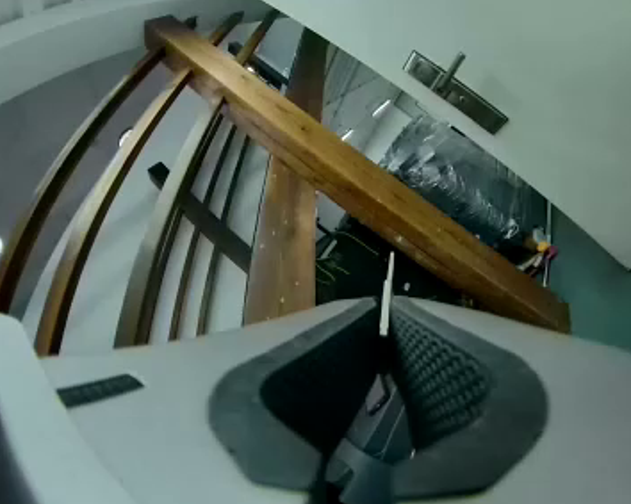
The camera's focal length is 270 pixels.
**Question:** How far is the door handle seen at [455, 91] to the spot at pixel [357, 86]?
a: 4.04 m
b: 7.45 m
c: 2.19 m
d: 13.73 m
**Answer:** a: 4.04 m

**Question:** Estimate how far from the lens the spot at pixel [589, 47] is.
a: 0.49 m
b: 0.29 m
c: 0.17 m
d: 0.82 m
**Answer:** b: 0.29 m

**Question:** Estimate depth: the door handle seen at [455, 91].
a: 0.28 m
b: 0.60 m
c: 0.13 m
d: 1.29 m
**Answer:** b: 0.60 m

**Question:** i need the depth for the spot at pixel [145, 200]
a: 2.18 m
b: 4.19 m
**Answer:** a: 2.18 m

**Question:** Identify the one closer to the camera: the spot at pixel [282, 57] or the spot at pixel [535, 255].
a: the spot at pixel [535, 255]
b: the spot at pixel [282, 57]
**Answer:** a: the spot at pixel [535, 255]

